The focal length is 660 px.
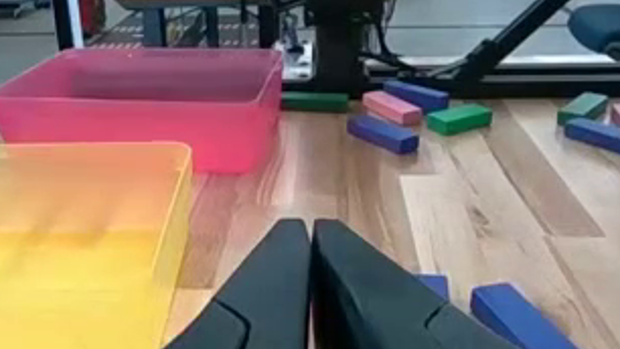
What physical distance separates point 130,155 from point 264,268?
398mm

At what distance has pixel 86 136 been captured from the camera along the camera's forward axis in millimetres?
572

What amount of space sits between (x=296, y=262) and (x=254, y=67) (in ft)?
2.10

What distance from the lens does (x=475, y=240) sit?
0.47 m

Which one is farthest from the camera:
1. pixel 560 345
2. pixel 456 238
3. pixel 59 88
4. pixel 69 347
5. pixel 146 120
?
pixel 59 88

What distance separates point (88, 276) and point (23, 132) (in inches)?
8.43

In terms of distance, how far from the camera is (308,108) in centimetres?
71.6

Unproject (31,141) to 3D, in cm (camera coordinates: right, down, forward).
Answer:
(-25.6, -3.0, 58.0)

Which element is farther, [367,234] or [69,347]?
[367,234]

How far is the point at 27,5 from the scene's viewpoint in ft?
15.74

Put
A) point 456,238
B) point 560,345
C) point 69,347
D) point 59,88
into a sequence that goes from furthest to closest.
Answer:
point 59,88, point 456,238, point 560,345, point 69,347

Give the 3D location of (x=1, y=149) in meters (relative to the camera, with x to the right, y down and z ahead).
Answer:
(-0.225, -0.018, 0.458)

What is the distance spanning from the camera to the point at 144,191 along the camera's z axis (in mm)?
473

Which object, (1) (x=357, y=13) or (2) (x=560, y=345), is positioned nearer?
(2) (x=560, y=345)

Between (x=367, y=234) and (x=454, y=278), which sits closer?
(x=454, y=278)

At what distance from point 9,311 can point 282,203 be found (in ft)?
0.84

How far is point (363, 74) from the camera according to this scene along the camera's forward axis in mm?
747

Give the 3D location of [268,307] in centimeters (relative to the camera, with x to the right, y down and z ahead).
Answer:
(-0.5, 1.5, 7.4)

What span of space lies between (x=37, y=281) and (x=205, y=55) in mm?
359

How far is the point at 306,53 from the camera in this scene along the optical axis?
83.2 cm

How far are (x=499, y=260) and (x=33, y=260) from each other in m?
0.32

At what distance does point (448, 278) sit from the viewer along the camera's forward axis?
16.88 inches

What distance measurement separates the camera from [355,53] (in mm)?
732
